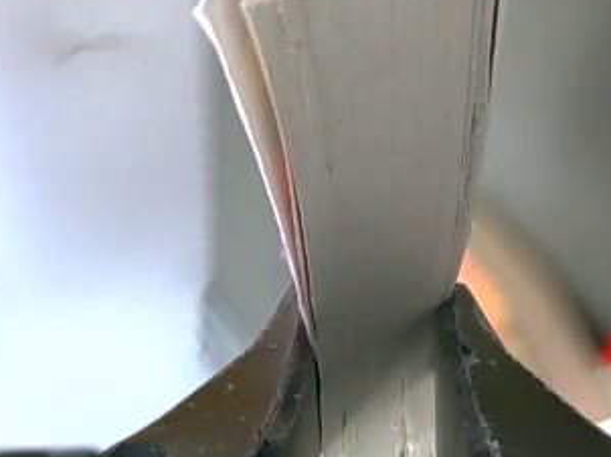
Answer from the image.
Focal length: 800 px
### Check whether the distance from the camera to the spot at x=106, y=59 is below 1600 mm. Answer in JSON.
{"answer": true}

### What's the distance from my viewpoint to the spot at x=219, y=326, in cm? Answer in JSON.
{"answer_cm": 80.5}

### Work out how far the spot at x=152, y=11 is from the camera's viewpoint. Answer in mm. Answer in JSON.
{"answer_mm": 726}

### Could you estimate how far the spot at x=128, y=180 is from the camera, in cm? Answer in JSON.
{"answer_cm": 77.6}

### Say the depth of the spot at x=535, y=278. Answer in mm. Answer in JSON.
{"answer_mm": 350}

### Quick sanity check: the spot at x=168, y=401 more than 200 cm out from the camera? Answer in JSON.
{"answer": false}

